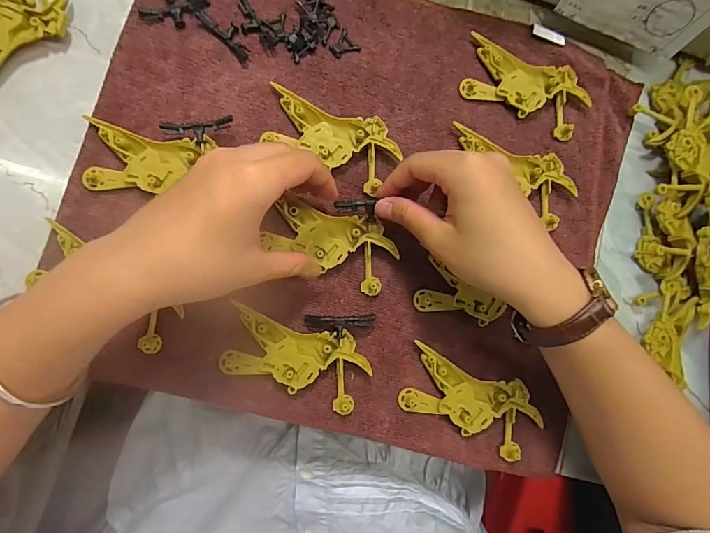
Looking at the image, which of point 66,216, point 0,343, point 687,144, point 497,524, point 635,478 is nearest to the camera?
point 0,343

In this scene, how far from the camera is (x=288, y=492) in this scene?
0.996 ft

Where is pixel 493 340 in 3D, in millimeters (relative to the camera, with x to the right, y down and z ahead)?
(103, 55, 294)

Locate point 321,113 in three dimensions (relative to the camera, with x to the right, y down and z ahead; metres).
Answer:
(-0.024, -0.112, 0.289)

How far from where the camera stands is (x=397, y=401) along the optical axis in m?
0.28

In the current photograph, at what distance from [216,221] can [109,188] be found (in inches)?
5.45

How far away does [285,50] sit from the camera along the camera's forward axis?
11.62 inches

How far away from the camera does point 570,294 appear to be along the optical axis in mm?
207

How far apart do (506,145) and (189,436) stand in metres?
0.37

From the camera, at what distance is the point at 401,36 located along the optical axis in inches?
12.17

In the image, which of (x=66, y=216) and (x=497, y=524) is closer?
(x=66, y=216)

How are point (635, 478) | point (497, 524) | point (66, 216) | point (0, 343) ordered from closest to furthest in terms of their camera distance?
point (0, 343)
point (635, 478)
point (66, 216)
point (497, 524)

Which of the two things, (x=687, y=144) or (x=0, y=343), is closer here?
(x=0, y=343)

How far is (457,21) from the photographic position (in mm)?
314

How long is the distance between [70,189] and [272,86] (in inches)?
6.19

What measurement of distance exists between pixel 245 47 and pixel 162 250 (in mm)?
191

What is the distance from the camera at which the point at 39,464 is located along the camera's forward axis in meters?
0.48

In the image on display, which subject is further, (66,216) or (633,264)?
(633,264)

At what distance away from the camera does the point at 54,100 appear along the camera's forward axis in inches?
11.03

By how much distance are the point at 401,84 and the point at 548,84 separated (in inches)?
4.68

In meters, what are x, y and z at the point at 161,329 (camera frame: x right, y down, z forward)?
(-0.132, 0.043, 0.268)

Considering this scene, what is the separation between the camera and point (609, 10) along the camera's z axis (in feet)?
0.98

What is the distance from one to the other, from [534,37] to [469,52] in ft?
0.19
